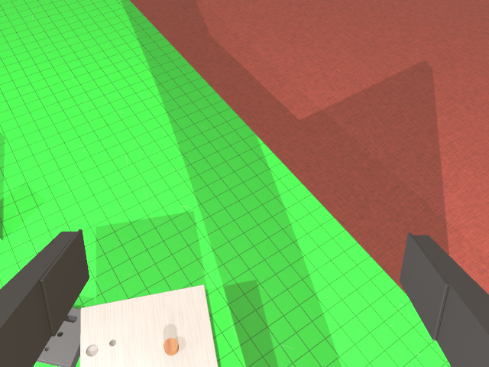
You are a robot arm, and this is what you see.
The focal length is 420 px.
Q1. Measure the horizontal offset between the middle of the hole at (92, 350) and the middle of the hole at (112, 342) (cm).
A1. 1.8 cm

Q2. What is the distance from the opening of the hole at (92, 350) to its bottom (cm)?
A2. 0.3 cm

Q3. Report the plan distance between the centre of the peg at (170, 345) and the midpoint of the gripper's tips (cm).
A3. 7.5 cm

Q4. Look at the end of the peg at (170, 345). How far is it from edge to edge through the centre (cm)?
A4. 1.2 cm

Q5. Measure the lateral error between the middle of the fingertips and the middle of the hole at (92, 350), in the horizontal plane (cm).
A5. 13.2 cm

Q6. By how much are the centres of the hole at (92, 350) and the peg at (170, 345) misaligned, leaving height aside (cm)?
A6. 6.9 cm

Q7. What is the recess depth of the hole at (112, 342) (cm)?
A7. 0.3 cm

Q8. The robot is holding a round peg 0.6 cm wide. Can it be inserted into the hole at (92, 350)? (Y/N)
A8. Y

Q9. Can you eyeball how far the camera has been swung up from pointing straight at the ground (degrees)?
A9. 38°

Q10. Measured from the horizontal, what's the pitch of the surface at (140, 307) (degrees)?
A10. 0°

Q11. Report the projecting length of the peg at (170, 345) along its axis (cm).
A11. 0.9 cm

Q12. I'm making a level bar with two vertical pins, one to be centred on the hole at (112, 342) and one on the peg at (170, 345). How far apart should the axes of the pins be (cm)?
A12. 5.2 cm

